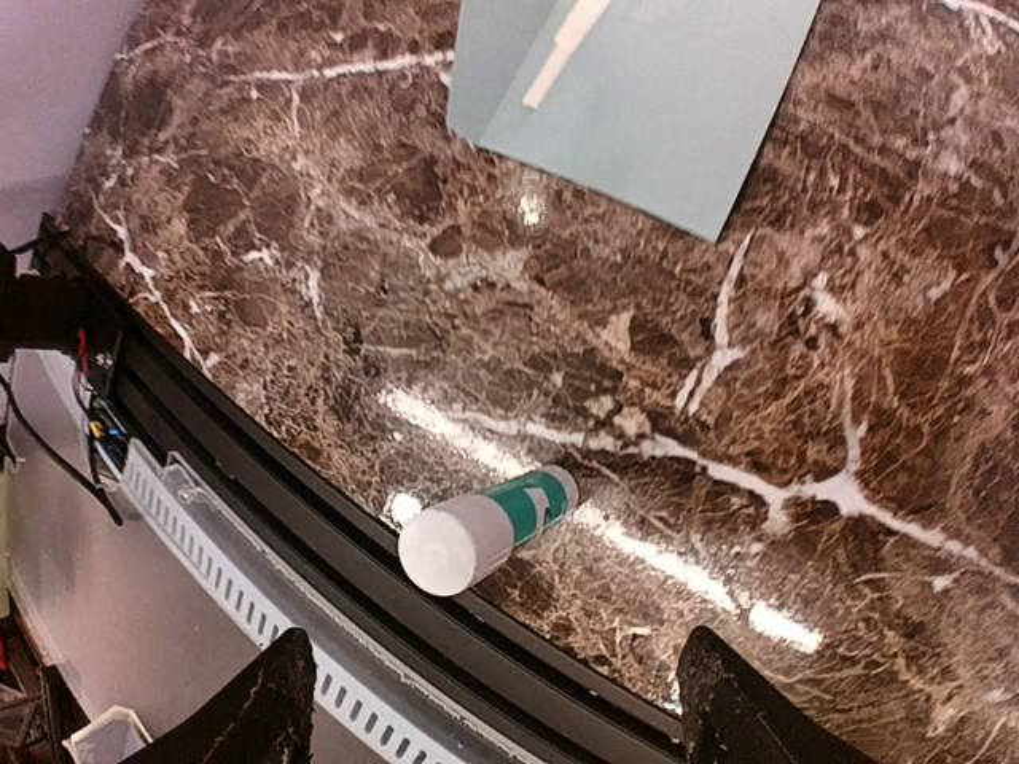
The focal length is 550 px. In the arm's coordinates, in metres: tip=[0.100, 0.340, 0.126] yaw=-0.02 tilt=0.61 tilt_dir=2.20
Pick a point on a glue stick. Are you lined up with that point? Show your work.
Glue stick: pixel (462, 537)
Where the gripper would land if lowered vertically: (617, 527)
Offset right in the image: about -0.022 m
Offset up in the image: about 0.016 m
Image right, in the arm's axes = (cos(yaw), sin(yaw)) = (cos(-0.02), sin(-0.02)) = (1.000, -0.020)
Image up, in the arm's axes = (-sin(yaw), cos(yaw)) = (0.020, 1.000)
Move = offset right * image right + offset up * image up = -0.022 * (1.000, -0.020) + 0.016 * (0.020, 1.000) = (-0.022, 0.016) m
Goal = tip + move = (0.100, 0.340) + (-0.022, 0.016) = (0.078, 0.356) m
Distance to move = sqrt((-0.022)^2 + 0.016^2) = 0.027 m
Lined up (within 0.02 m)? 0.027 >= 0.02, so no
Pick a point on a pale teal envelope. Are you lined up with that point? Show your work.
Pale teal envelope: pixel (656, 115)
Where the gripper would land if lowered vertically: (617, 527)
Offset right in the image: about 0.022 m
Offset up in the image: about 0.159 m
Image right, in the arm's axes = (cos(yaw), sin(yaw)) = (cos(-0.02), sin(-0.02)) = (1.000, -0.020)
Image up, in the arm's axes = (-sin(yaw), cos(yaw)) = (0.020, 1.000)
Move = offset right * image right + offset up * image up = 0.022 * (1.000, -0.020) + 0.159 * (0.020, 1.000) = (0.025, 0.159) m
Goal = tip + move = (0.100, 0.340) + (0.025, 0.159) = (0.125, 0.499) m
Distance to move = sqrt(0.025^2 + 0.159^2) = 0.161 m
Lined up (within 0.02 m)? 0.161 >= 0.02, so no
